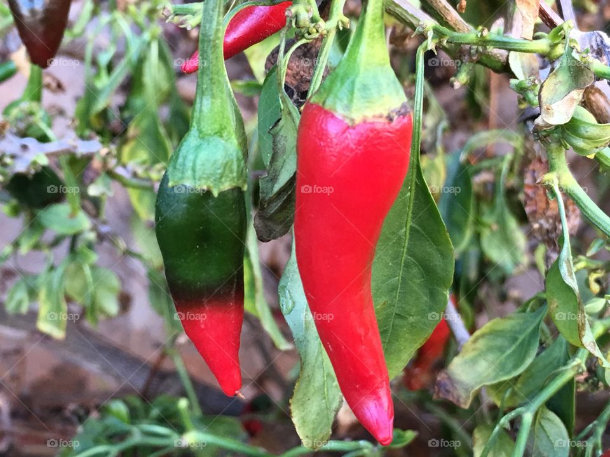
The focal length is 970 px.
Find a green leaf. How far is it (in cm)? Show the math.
Pixel: (411, 273)
Endpoints: (399, 372), (420, 168)
Size in the image = sqrt((420 - 399)^2 + (372 - 168)^2) = 205 px
Actual size: about 4.4 cm
Distance from the camera = focal length * actual size / size in the image = 970 * 4.4 / 205 = 20.8 cm
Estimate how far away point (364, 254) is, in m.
0.18
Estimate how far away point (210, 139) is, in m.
0.18
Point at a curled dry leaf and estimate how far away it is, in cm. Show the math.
Pixel: (545, 210)
Endpoints: (531, 162), (556, 257)
Size in the image = sqrt((556 - 531)^2 + (257 - 162)^2) = 98 px
Actual size: about 2.6 cm
Distance from the camera = focal length * actual size / size in the image = 970 * 2.6 / 98 = 25.7 cm
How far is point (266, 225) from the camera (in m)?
0.19
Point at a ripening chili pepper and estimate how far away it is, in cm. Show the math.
Pixel: (427, 356)
Endpoints: (411, 389), (454, 296)
Size in the image = sqrt((454 - 411)^2 + (389 - 296)^2) = 102 px
Actual size: about 3.3 cm
Distance from the camera = focal length * actual size / size in the image = 970 * 3.3 / 102 = 31.4 cm
